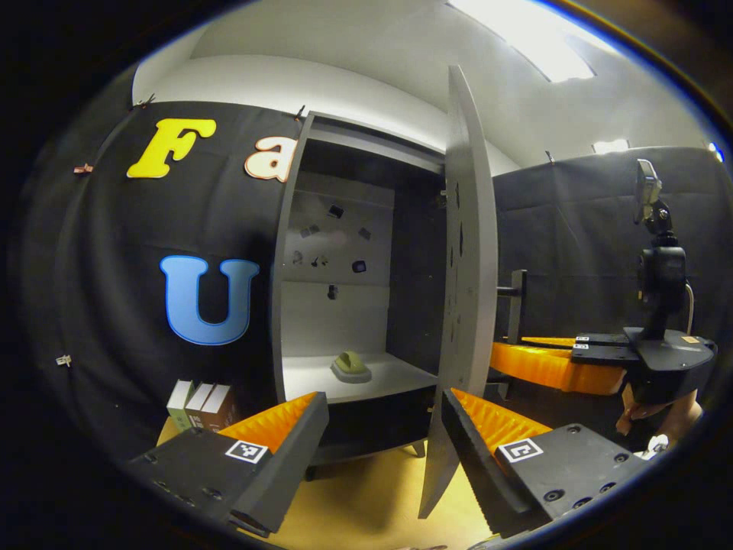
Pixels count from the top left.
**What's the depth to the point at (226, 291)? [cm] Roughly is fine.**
I'd estimate 70 centimeters.

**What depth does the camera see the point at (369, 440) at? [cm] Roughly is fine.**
Looks like 47 centimeters.

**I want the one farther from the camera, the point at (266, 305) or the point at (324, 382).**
The point at (266, 305) is the farther one.

